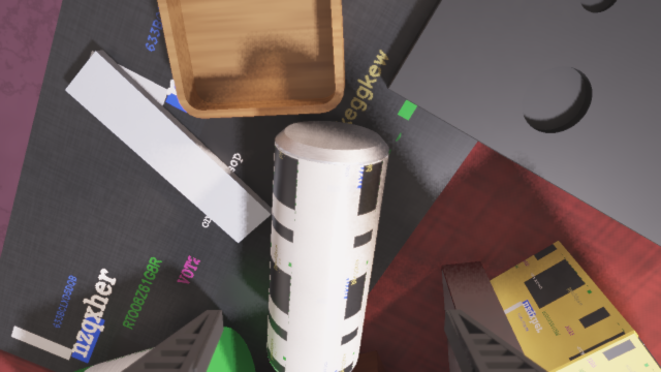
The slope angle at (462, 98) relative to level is 0°.
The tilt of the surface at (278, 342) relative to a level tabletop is 43°.
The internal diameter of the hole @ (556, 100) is 3.2 cm.
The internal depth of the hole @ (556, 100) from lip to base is 0.6 cm.
